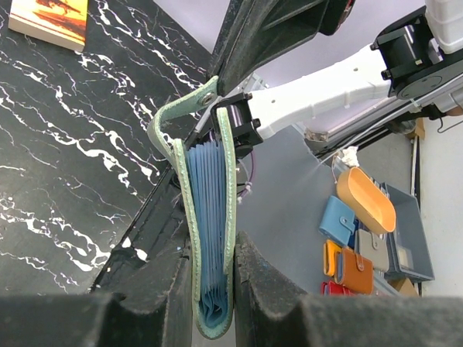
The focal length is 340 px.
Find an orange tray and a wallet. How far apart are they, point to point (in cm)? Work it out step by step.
Orange tray: pixel (361, 195), depth ≈ 81.9 cm
Wallet: pixel (354, 276), depth ≈ 70.1 cm
Offset across the image ≈ 18.1 cm
Depth offset = 81.9 − 70.1 = 11.8 cm
Total distance = √(offset across the image² + depth offset²) = √(18.1² + 11.8²) = 21.6 cm
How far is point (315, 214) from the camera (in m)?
0.761
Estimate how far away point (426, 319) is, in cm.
3.2
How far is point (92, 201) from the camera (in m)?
0.478
